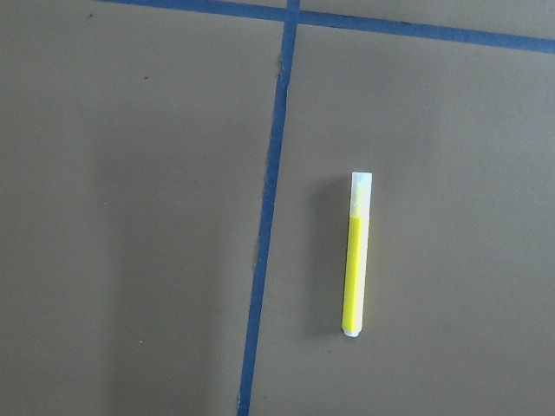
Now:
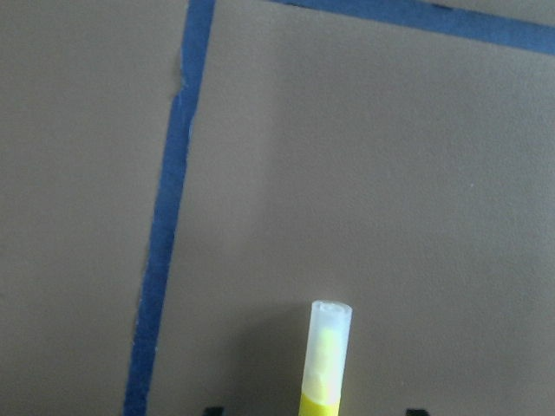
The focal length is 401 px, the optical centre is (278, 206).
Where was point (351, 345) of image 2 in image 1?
[373, 194]
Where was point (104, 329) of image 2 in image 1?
[248, 195]
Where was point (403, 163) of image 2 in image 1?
[392, 100]
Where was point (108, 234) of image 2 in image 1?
[248, 146]
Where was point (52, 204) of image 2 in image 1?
[220, 133]
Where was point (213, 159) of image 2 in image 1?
[299, 104]
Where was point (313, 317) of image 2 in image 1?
[353, 179]
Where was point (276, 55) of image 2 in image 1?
[327, 52]
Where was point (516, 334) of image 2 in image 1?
[455, 183]
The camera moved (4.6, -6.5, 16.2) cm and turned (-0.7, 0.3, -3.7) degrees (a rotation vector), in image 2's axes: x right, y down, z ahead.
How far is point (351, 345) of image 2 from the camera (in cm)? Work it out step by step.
Same point in image 1: (373, 194)
Lens distortion: small
Without the rotation = (373, 194) rotated by (0.7, -0.3, 3.7) degrees = (372, 195)
Disparity in y = 195 − 345 = -150 px
Pixels from centre = 195 − 206 = -11 px
Depth = (focal length × move down − pixels from centre × move ahead) / disparity = (401 × (-6.5) − (-11) × 16.2) / (-150) = (-2606.5 − (-178.2)) / (-150) = -2428.3 / (-150) = 16.2 cm
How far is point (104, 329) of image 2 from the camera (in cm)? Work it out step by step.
Same point in image 1: (248, 195)
Lens distortion: small
Without the rotation = (248, 195) rotated by (0.7, -0.3, 3.7) degrees = (247, 188)
Disparity in x = 247 − 104 = 143 px
Pixels from centre = 247 − 278 = -31 px
Depth = (focal length × move right − pixels from centre × move ahead) / disparity = (401 × 4.6 − (-31) × 16.2) / 143 = (1844.6 − (-502.2)) / 143 = 2346.8 / 143 = 16.4 cm
